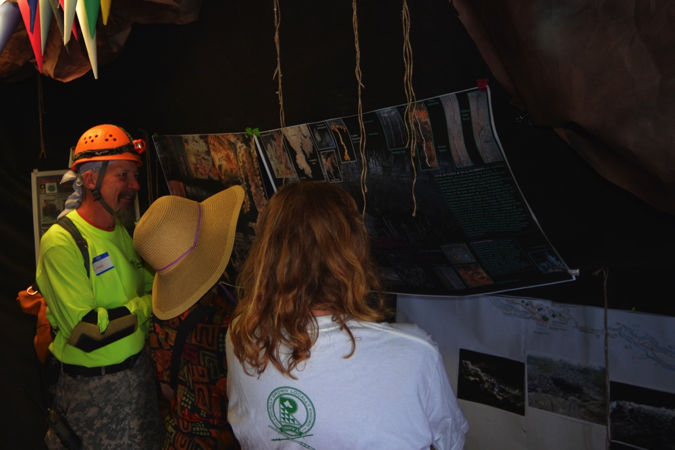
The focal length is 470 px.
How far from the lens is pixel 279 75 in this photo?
171cm

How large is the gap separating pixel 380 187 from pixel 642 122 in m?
0.93

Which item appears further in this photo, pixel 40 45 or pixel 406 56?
pixel 40 45

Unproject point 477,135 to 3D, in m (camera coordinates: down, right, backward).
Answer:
(-0.25, 0.40, -1.34)

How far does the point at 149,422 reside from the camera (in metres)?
2.16

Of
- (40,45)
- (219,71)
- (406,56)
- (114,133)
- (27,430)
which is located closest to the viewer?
(406,56)

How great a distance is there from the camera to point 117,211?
2.35 metres

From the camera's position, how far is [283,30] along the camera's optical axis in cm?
160

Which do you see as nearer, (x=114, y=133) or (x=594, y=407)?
(x=594, y=407)

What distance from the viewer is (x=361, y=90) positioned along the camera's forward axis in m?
1.53

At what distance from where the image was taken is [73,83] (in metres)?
2.63

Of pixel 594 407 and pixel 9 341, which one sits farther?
pixel 9 341

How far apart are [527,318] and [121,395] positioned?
1763 millimetres

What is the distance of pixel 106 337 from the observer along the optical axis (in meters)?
1.96

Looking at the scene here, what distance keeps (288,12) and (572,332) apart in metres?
1.53

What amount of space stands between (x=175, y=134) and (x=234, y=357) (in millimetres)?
1688

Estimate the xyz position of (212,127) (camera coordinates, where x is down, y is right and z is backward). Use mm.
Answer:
(-451, -573, -2172)

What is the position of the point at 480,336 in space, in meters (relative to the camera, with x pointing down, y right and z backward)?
(0.48, 0.61, -2.02)

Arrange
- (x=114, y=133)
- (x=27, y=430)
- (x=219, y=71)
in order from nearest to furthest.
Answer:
1. (x=219, y=71)
2. (x=114, y=133)
3. (x=27, y=430)

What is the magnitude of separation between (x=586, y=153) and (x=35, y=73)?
9.51ft

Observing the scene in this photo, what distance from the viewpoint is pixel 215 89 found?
1990 mm

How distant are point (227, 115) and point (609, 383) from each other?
1.82 metres

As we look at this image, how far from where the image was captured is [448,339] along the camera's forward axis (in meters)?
2.12
